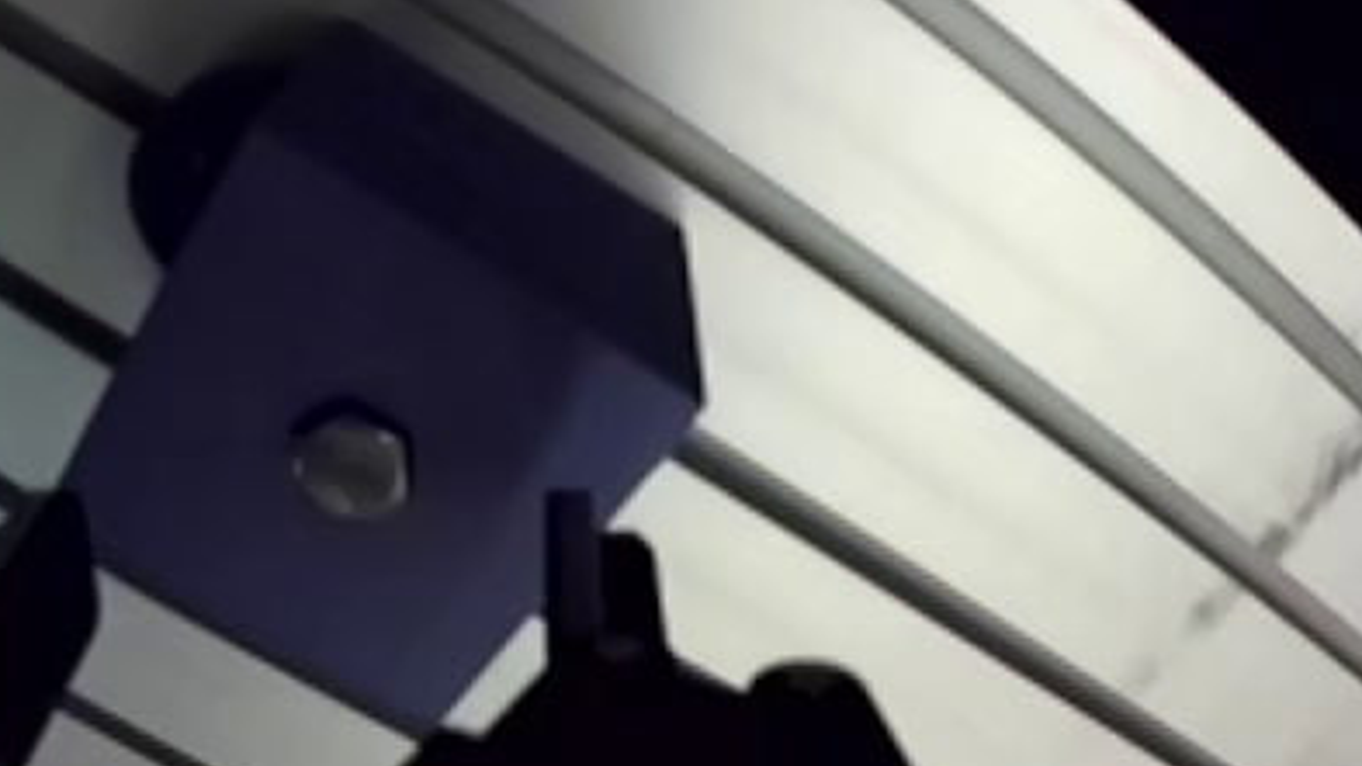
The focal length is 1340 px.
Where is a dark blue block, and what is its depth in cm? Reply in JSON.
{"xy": [421, 282], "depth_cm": 18.2}
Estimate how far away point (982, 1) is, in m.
0.226
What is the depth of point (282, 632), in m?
0.210
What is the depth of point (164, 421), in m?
0.193
